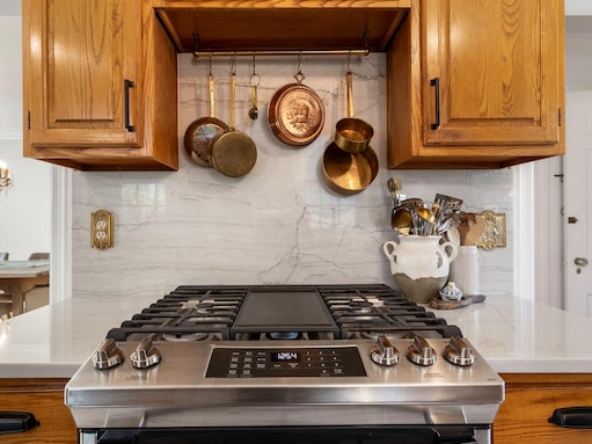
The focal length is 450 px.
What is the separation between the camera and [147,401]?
2.55 feet

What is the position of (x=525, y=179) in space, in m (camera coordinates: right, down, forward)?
(0.85, -0.16, 1.69)

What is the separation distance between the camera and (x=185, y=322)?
1.04 m

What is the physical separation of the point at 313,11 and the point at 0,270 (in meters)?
3.97

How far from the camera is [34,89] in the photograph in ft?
4.21

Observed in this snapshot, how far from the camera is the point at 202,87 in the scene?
64.6 inches

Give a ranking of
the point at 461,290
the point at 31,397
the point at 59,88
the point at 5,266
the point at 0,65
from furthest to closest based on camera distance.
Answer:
the point at 5,266
the point at 0,65
the point at 461,290
the point at 59,88
the point at 31,397

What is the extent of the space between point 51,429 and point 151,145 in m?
0.77

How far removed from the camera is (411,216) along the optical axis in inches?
59.5

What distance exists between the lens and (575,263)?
2.96 metres

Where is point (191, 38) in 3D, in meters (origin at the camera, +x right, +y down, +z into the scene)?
(-0.36, -0.63, 1.53)

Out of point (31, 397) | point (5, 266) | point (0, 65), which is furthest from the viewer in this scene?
point (5, 266)

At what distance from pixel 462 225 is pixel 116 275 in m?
1.26

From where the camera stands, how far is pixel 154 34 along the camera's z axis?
133 cm

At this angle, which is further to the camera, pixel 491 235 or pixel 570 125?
pixel 570 125

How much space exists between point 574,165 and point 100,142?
2.89 metres

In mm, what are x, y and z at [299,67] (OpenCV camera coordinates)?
(12, -562, 1638)

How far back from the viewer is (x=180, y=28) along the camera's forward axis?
1.46m

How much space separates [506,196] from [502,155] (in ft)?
1.12

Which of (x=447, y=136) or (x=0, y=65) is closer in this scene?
(x=447, y=136)

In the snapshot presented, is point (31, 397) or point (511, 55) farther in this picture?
point (511, 55)

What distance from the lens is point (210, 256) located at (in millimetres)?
1643

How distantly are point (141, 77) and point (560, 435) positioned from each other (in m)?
1.38
